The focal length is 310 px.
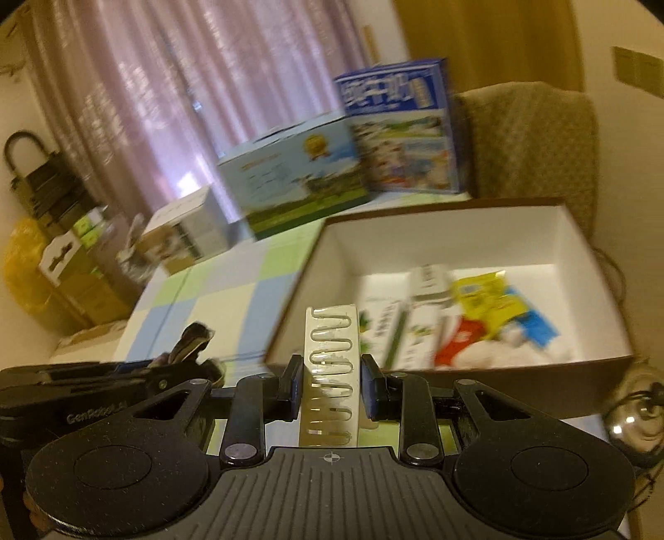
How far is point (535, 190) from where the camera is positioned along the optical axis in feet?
2.149

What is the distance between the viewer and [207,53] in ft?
3.593

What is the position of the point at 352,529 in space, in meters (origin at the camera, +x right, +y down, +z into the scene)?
(0.003, 0.038, 0.038)

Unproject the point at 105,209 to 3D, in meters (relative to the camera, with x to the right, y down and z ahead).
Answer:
(-1.182, -0.413, 1.273)

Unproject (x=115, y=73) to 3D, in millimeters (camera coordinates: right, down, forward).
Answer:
(-1167, -1155, 1058)

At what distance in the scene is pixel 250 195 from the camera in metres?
0.623

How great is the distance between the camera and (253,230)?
2.238 ft

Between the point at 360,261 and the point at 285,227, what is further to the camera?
the point at 285,227

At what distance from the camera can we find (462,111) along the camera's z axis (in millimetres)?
557

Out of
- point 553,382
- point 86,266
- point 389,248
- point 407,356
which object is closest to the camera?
point 553,382

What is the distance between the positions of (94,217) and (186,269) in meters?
1.036

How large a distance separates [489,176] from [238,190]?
0.579 m

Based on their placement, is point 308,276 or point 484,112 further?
point 484,112

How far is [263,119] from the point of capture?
1.378 meters

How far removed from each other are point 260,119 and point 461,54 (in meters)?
1.132

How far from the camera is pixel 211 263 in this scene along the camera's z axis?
69.7 centimetres

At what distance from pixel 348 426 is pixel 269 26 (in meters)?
1.603

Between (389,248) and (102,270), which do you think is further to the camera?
(102,270)

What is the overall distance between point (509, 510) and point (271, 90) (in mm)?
1640

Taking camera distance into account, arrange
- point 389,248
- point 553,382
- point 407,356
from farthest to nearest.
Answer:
point 389,248 → point 407,356 → point 553,382

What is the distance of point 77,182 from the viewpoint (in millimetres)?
1477

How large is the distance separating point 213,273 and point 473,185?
0.646m

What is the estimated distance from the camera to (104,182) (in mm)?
1505
